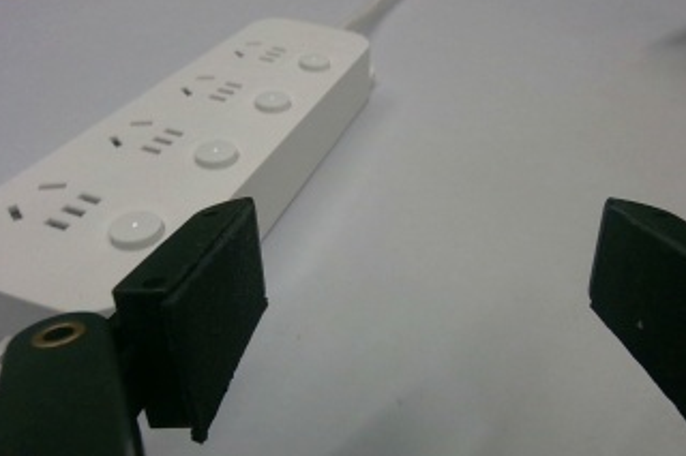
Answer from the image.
Prompt: Picture a shutter sliding up over the image from the bottom. Which gets covered first: the round button at (138,230) or the power strip?
Response: the round button

Prompt: To move the power strip toward the middle of the image, do I slide it right or left?
Response: right

Prompt: After flipping this image so top swaps with bottom, is the power strip on the right or left?
Response: left

Prompt: Relative to the round button at (138,230), is the camera's pointing error a leftward one?
Response: no

Prompt: A curtain is raised over the photo from its bottom edge. Which of the round button at (138,230) or the power strip gets covered first?
Response: the round button

Prompt: Would swinging the camera right bring the round button at (138,230) closer to the middle of the image?
Response: no

